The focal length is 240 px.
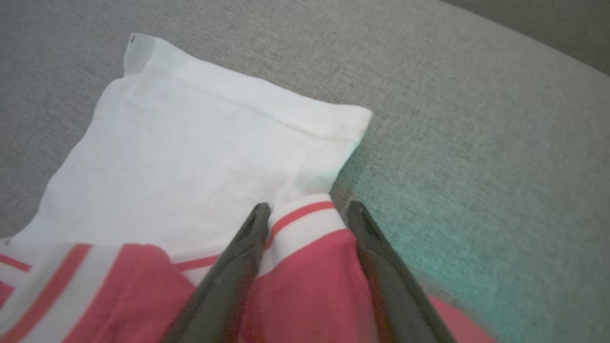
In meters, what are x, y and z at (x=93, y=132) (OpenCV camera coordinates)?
(-0.109, -0.030, 0.117)

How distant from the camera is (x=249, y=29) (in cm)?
13.1

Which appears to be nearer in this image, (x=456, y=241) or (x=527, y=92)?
(x=456, y=241)

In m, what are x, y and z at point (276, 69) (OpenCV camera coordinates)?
(-0.015, -0.063, 0.122)

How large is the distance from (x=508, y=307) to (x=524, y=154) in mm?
67

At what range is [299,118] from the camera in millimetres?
116

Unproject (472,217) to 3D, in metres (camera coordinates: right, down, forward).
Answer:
(0.069, 0.011, 0.095)

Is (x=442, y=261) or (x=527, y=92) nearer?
(x=442, y=261)

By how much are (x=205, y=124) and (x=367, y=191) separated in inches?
3.36

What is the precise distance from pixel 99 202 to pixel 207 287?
87 millimetres

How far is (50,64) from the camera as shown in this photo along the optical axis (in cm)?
13.3

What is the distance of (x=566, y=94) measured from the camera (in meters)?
0.11

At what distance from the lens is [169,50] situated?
0.13 m

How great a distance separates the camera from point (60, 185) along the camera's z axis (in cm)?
11.0

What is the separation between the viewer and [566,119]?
0.356 ft

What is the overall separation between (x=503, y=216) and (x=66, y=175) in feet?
0.66

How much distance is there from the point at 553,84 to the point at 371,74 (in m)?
0.10

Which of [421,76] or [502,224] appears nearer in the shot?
[502,224]

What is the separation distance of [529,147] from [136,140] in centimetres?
18.7

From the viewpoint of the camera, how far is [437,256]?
0.302 ft

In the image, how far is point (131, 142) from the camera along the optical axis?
4.52 inches
